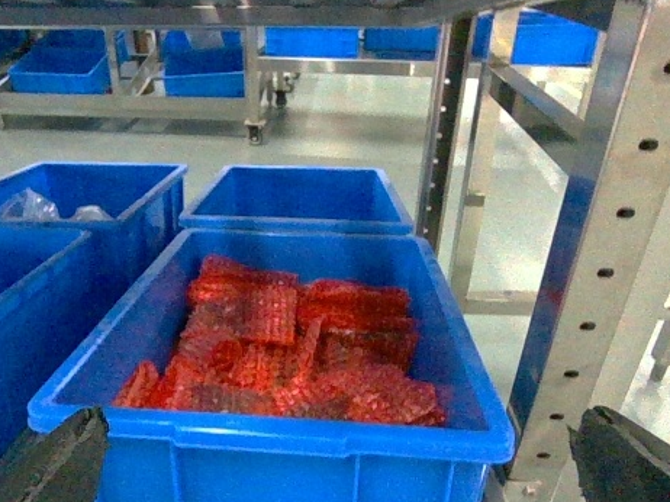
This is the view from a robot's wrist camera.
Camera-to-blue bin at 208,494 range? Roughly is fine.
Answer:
Looks like 44 centimetres.
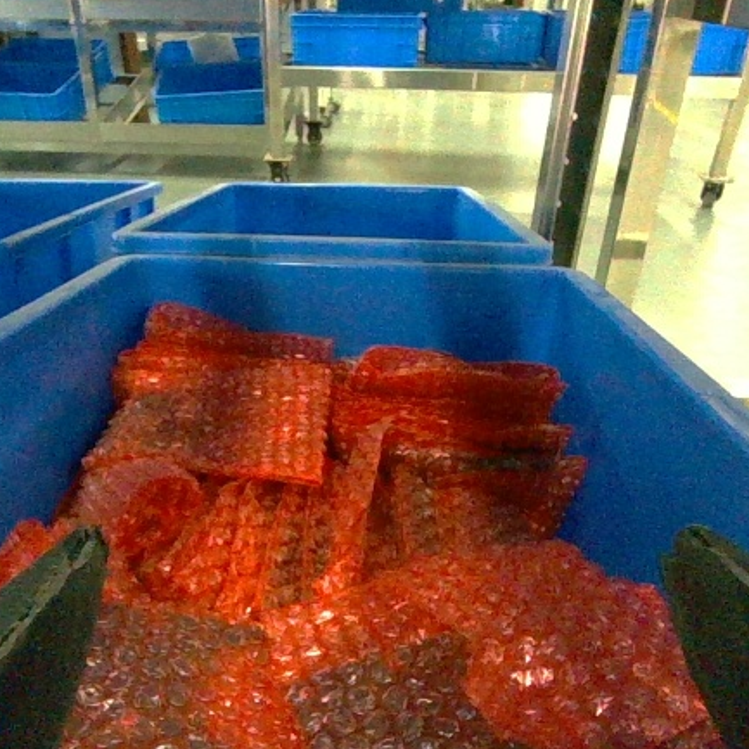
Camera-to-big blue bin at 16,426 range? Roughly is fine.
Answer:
Looks like 36 centimetres.
